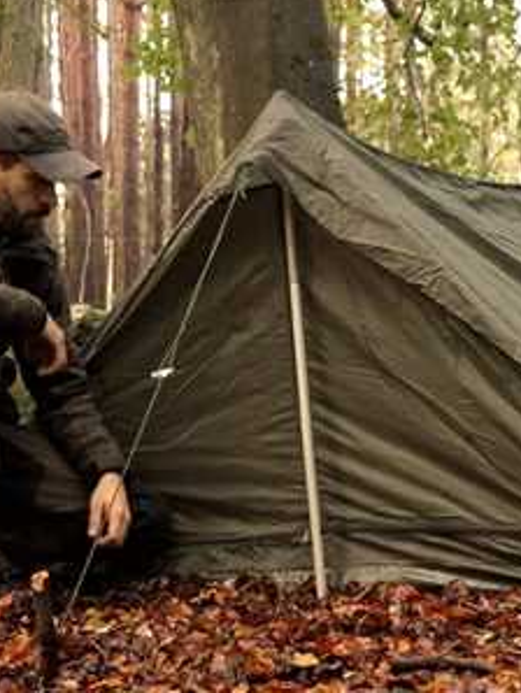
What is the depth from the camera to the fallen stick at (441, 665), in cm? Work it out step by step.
Edges: (389, 665), (491, 666)
Physical size parallel to the image plane ≈ 22.8 cm
Size in pixels = √((491 − 389)² + (666 − 665)²) = 102 px
Focal length ≈ 1240 px
Distance = focal length × physical size / size in pixels = 1240 × 22.8 / 102 = 277.2 cm
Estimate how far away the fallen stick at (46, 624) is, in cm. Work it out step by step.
Edges: (39, 571), (46, 692)
Physical size parallel to the image plane ≈ 28.4 cm
Size in pixels = √((46 − 39)² + (692 − 571)²) = 121 px
Distance = focal length × physical size / size in pixels = 1240 × 28.4 / 121 = 291.0 cm
